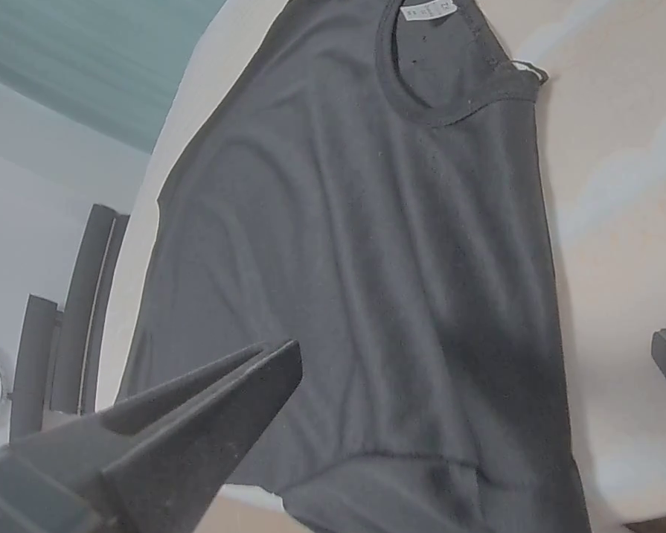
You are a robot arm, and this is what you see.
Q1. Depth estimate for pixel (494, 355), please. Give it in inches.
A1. Roughly 4.7 inches.

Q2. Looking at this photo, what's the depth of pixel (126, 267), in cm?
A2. Roughly 94.5 centimeters.

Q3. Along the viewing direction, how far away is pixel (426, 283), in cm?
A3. Roughly 14.5 centimeters.

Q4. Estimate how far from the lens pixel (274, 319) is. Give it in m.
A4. Roughly 0.245 meters.

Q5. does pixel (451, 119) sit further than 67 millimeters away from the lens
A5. Yes.

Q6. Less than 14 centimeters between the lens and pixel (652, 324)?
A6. Yes.

